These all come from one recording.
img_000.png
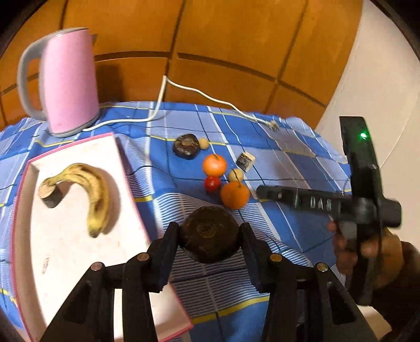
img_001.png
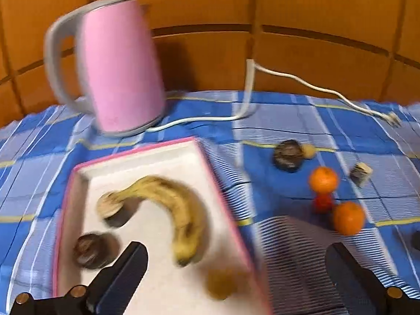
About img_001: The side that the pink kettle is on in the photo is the left.
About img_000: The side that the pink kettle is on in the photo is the left.
